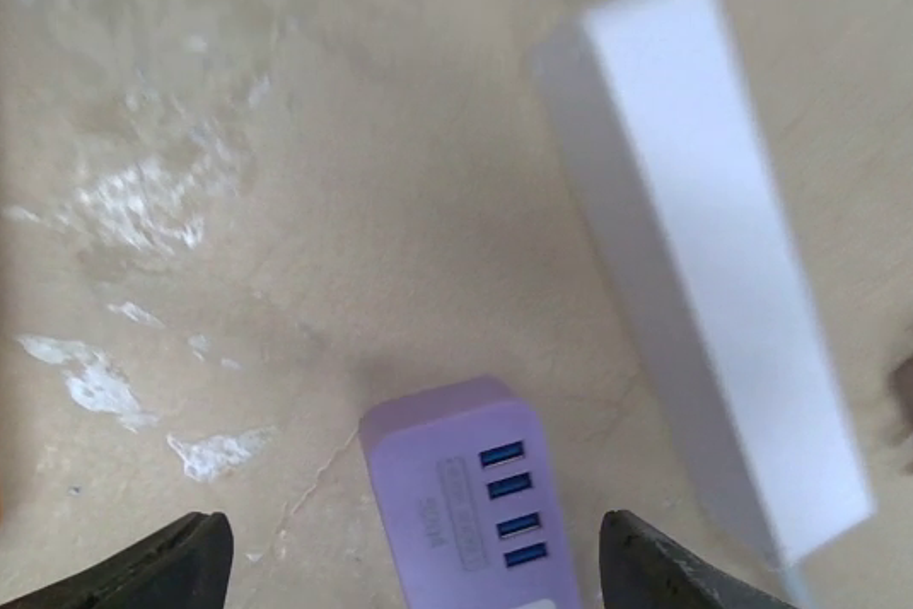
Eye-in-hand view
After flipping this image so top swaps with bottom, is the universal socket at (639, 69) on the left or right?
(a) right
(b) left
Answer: (a) right
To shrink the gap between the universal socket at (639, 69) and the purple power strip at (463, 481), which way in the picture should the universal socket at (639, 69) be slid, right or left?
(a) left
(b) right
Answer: (a) left
